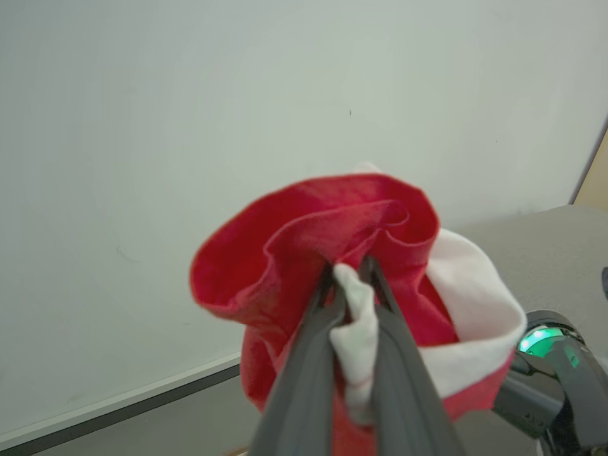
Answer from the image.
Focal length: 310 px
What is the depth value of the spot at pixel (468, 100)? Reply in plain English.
The distance from the camera to the spot at pixel (468, 100) comes out to 75.7 cm.
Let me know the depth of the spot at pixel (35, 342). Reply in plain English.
The distance from the camera to the spot at pixel (35, 342) comes out to 50.3 cm.
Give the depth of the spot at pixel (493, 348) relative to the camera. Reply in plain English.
From where the picture was taken, the spot at pixel (493, 348) is about 8.1 cm away.
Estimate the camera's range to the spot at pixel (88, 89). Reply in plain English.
The estimated depth of the spot at pixel (88, 89) from the camera is 42.1 cm.
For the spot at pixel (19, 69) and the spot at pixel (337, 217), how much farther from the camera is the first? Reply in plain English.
Seen from the camera, the spot at pixel (19, 69) lies further off than the spot at pixel (337, 217) by about 29.1 cm.
